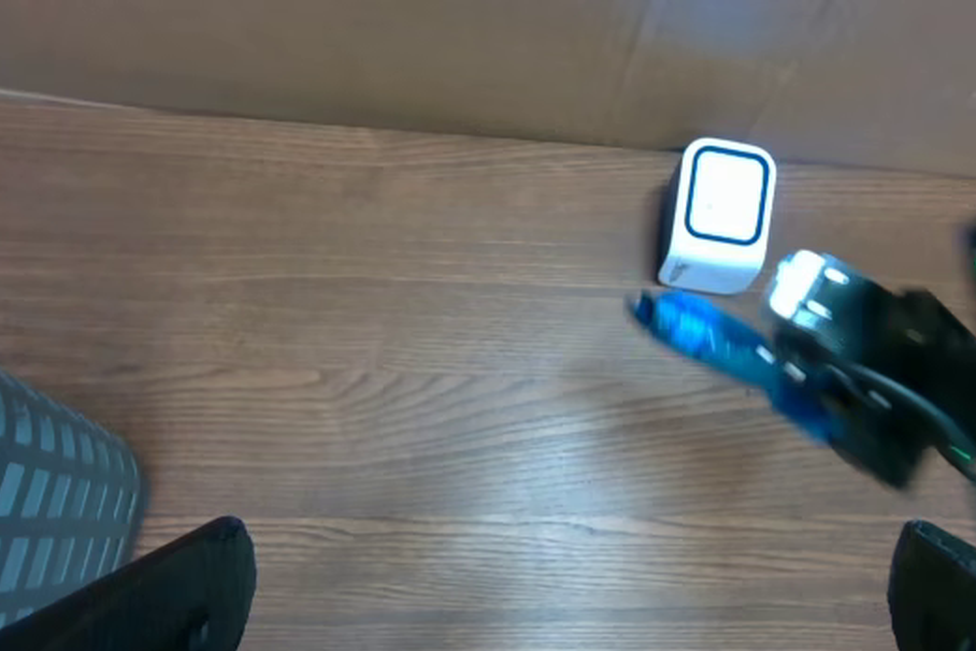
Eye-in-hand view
<question>Compute the distance along the gripper's forward axis from the finger tips to the grey basket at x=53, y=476. In inches, please. Just the number.</question>
<answer>7.6</answer>
<question>right shift needed to reach the grey basket?</question>
<answer>no</answer>
